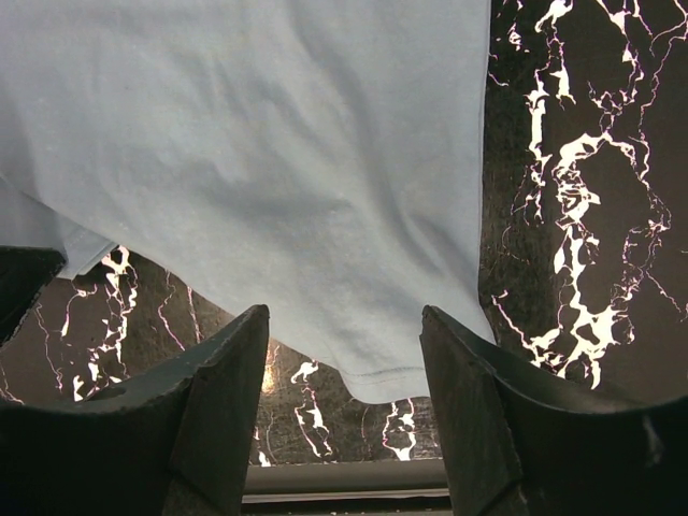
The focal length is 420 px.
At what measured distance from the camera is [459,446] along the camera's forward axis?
3.97 inches

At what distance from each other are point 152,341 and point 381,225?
0.184 metres

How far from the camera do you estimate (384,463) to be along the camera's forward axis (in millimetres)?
310

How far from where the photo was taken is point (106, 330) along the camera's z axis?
0.303 metres

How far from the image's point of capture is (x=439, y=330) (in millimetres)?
121

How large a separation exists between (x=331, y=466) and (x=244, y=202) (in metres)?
0.203

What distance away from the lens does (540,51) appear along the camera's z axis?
23.8 centimetres

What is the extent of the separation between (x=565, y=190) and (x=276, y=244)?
0.591 ft

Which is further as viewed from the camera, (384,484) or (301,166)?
(384,484)

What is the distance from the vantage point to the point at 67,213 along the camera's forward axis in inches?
10.97

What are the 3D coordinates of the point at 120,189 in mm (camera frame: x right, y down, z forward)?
(-143, -46, 263)

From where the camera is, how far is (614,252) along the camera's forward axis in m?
0.261

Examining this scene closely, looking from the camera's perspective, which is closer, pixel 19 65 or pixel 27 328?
pixel 19 65

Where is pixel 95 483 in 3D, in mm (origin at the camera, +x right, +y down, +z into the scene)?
(-32, 28, 53)

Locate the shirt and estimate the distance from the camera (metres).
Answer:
(376, 366), 0.266 metres

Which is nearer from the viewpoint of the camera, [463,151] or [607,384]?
[463,151]

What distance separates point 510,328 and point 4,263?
1.005 ft

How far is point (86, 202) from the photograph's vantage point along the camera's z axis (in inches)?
10.71
